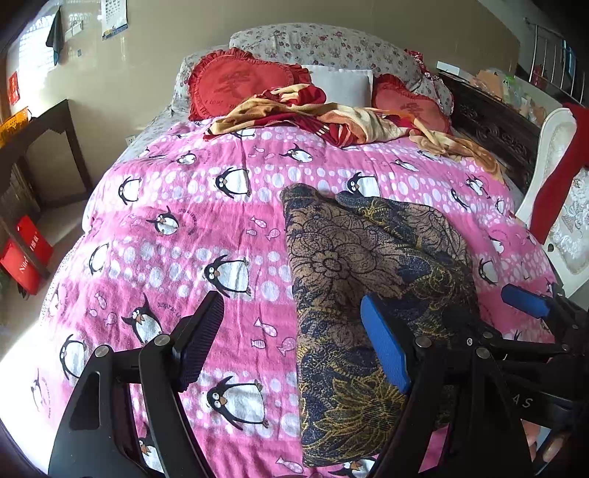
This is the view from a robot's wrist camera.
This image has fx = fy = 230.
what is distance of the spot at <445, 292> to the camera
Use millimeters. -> 190 millimeters
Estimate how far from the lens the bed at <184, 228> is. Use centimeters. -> 27.0 centimeters
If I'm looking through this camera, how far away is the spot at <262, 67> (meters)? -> 0.618 meters
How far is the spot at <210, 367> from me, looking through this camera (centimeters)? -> 17.9 centimeters
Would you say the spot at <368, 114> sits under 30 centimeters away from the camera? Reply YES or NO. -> NO
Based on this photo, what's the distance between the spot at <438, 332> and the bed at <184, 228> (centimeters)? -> 31.2 centimeters
